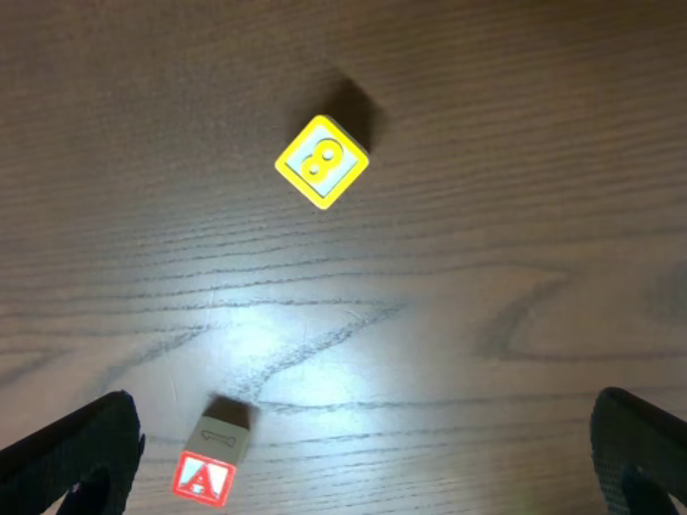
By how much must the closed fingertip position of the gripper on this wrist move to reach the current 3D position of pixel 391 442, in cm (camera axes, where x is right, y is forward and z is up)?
(2.5, 17.5, -7.4)

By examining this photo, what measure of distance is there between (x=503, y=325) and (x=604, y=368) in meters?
0.063

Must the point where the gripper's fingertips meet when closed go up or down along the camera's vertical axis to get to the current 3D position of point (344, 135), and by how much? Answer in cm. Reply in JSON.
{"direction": "up", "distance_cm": 8.5}

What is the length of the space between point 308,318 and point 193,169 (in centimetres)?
9.6

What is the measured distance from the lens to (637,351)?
0.245 m

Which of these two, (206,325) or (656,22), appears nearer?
(656,22)

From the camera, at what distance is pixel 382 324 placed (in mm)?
249

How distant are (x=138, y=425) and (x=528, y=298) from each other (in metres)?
0.200

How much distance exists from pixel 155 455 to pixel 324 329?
0.134m

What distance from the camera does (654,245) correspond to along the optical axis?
22.8cm

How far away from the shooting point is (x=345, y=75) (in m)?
0.214

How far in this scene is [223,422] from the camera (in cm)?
27.0

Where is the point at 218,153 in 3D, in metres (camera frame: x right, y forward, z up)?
(-0.061, 0.227, 0.050)

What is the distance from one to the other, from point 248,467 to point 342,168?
19.3cm

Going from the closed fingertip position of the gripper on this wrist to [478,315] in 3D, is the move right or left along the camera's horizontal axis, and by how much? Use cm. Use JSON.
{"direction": "right", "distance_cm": 6.9}

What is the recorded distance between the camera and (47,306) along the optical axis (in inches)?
10.10

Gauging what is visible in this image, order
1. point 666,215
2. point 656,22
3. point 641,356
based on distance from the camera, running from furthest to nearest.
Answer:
1. point 641,356
2. point 666,215
3. point 656,22

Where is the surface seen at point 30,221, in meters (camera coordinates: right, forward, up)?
(-0.161, 0.243, 0.019)

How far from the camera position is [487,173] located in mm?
223

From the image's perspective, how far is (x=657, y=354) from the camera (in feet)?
0.803

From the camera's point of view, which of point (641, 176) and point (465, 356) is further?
point (465, 356)

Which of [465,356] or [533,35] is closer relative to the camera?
[533,35]

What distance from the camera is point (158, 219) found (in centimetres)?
23.9

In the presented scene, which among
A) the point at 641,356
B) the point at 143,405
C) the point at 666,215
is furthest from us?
the point at 143,405

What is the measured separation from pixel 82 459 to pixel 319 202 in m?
0.138

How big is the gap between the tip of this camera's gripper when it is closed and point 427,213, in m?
0.151

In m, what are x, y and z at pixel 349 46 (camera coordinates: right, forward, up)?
(0.003, 0.210, 0.096)
